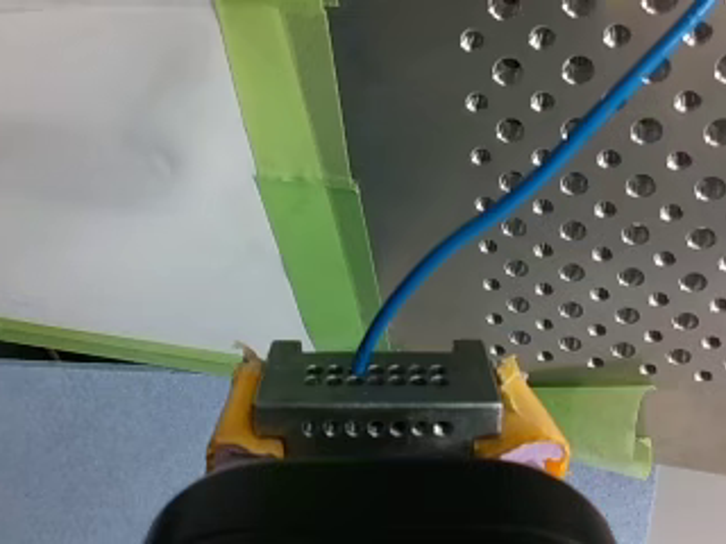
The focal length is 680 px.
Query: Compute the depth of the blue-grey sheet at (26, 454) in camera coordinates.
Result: Approx. 48.9 centimeters
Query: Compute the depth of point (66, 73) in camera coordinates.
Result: Approx. 27.8 centimeters
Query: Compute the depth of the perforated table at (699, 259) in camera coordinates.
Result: Approx. 23.5 centimeters
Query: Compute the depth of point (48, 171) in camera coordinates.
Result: Approx. 32.7 centimeters
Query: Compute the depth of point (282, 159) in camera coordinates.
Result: Approx. 26.4 centimeters
